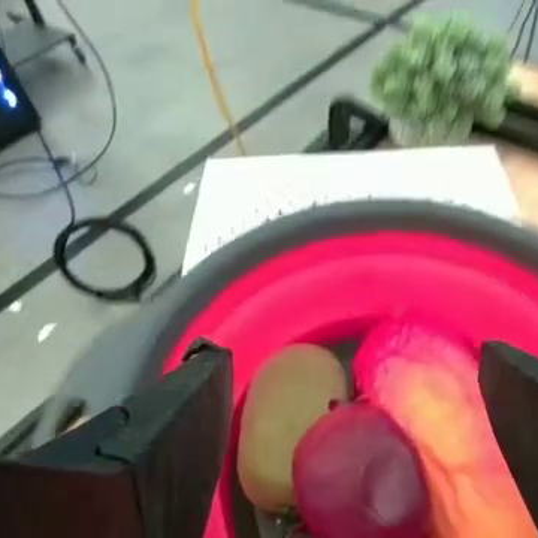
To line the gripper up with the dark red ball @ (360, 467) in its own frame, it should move 0.5 cm right and 4.7 cm down.
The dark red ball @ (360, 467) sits 5.1 cm from the gripper's fingertips.
